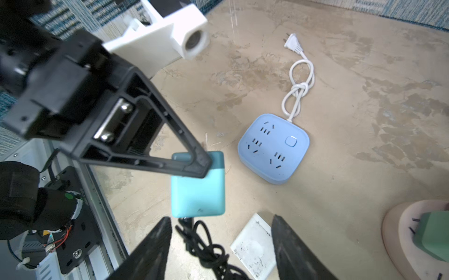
Q1. After the blue power strip at (273, 147) and the teal plug at (198, 194) trade places, the blue power strip at (273, 147) ends up on which side of where it started in the image, left or right?
A1. Left

Q2. In a re-render with exponential distance fog, which would show stronger contrast, the blue power strip at (273, 147) or the teal plug at (198, 194)?
A2. The teal plug

Q3. Looking from the camera, where would a wedge on the teal plug at (198, 194) stop it from drifting sideways into the blue power strip at (273, 147), left or right?
A3. Right

Q4. Of the statements the teal plug at (198, 194) is nearer or the blue power strip at (273, 147) is nearer, regarding closeness to the lens, which one holds?
A4. The teal plug is nearer

